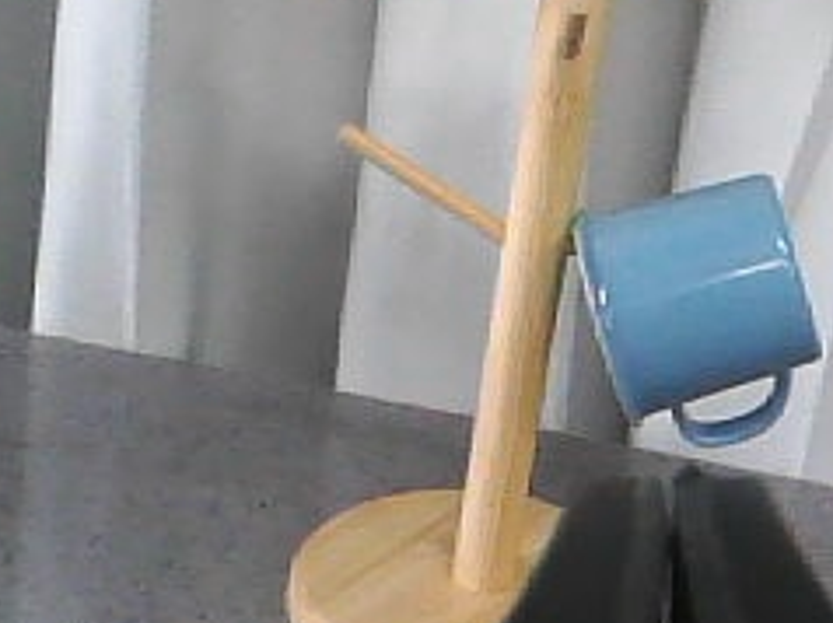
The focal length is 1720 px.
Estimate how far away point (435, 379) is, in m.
0.75
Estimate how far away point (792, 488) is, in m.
0.73
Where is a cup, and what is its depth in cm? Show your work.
Position in the image: (698, 306)
Endpoints: (604, 342), (804, 292)
Span in pixels = √((804 − 604)² + (342 − 292)²) = 206 px
Actual span ≈ 6.6 cm
Depth = focal length × actual span / span in pixels = 1720 × 6.6 / 206 = 55.1 cm
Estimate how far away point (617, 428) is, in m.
0.76
